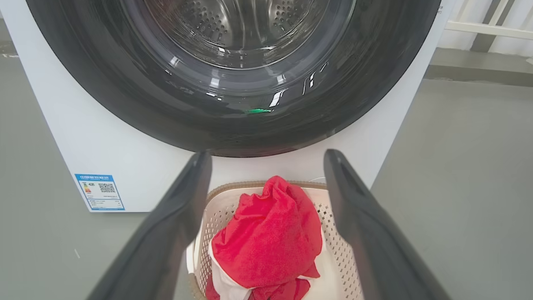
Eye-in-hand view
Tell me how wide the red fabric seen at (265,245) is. 18.5 centimeters
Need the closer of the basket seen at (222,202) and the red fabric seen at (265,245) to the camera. the red fabric
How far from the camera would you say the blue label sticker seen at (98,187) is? 56.1 centimeters
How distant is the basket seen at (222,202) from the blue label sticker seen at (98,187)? 25.7 centimeters
